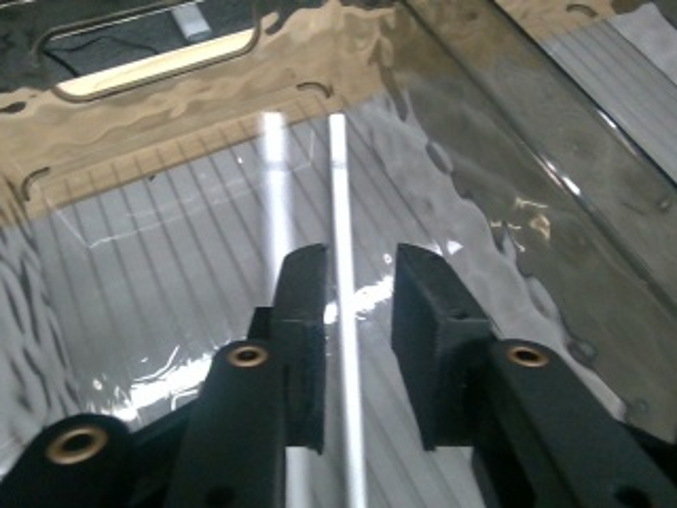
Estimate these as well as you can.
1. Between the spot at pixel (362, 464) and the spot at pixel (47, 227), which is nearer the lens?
the spot at pixel (362, 464)
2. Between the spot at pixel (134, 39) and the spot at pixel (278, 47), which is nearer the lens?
the spot at pixel (134, 39)
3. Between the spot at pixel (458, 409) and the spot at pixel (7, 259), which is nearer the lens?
the spot at pixel (458, 409)
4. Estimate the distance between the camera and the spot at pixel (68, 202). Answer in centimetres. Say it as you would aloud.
nineteen centimetres
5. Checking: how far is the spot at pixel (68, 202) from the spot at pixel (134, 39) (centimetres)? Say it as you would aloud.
seven centimetres
